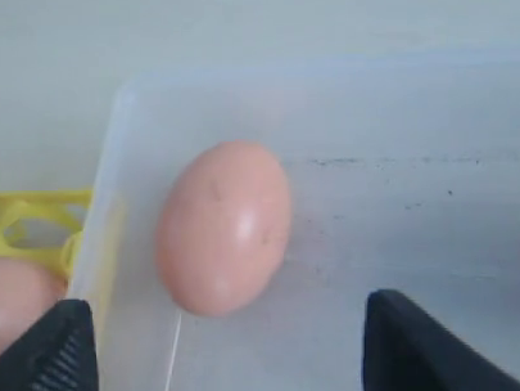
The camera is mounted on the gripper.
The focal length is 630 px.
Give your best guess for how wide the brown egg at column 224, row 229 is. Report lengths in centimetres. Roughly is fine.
~4 centimetres
